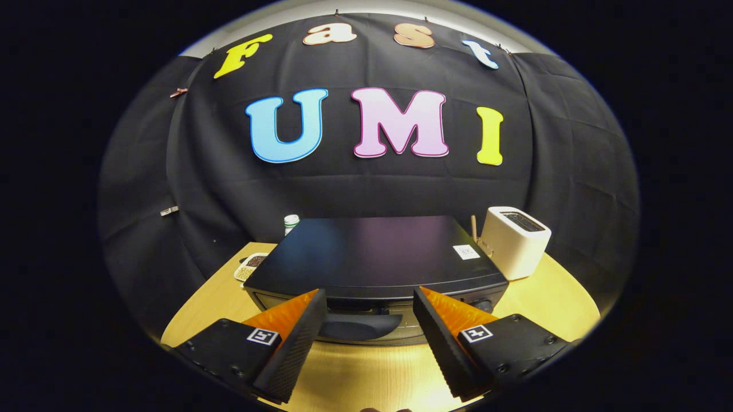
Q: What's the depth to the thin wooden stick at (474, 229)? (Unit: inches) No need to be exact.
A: roughly 19 in
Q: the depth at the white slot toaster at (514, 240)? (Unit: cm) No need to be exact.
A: roughly 36 cm
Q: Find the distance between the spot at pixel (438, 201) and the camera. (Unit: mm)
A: roughly 732 mm
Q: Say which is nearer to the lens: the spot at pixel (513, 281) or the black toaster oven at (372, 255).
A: the black toaster oven at (372, 255)
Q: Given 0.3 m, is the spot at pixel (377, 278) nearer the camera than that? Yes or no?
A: yes
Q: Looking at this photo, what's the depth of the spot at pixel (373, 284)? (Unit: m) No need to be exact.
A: roughly 0.19 m
